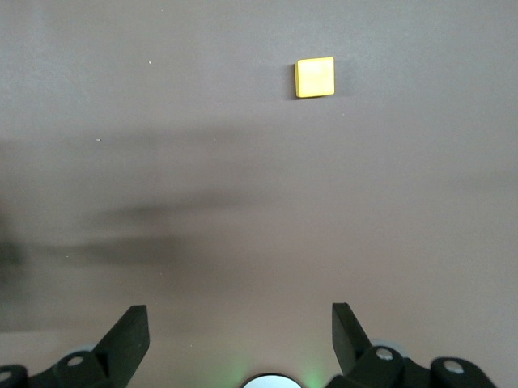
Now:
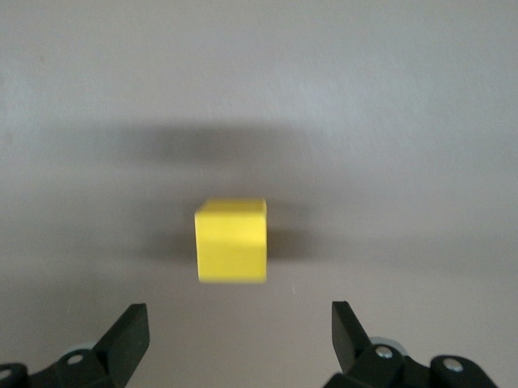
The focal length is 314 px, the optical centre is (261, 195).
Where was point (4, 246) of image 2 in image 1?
[179, 104]
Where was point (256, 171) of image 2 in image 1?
[324, 43]
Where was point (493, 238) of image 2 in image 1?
[458, 72]
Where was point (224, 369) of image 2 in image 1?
[308, 169]
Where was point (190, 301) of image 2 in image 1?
[288, 127]
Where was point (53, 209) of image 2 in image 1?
[208, 78]
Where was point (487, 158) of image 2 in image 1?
[454, 23]
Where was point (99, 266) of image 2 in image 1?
[235, 111]
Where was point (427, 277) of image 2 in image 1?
[422, 100]
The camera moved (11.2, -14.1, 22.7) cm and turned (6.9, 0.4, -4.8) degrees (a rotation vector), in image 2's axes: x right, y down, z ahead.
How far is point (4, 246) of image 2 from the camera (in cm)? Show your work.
Same point in image 1: (179, 104)
Lens distortion: small
Corrected for the turn = (179, 104) rotated by (-6.9, -0.4, 4.8) degrees = (185, 137)
Disparity in x = 185 - 4 = 181 px
Pixels from centre = 185 - 261 = -76 px
Depth = (focal length * move right - pixels from centre * move ahead) / disparity = (314 * 11.2 - (-76) * 22.7) / 181 = (3516.8 - (-1725.2)) / 181 = 5242 / 181 = 29.0 cm
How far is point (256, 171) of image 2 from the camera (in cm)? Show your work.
Same point in image 1: (324, 43)
Lens distortion: small
Corrected for the turn = (324, 43) rotated by (-6.9, -0.4, 4.8) degrees = (329, 93)
Disparity in y = 93 - 171 = -78 px
Pixels from centre = 93 - 195 = -102 px
Depth = (focal length * move down - pixels from centre * move ahead) / disparity = (314 * (-14.1) - (-102) * 22.7) / (-78) = (-4427.4 - (-2315.4)) / (-78) = -2112 / (-78) = 27.1 cm
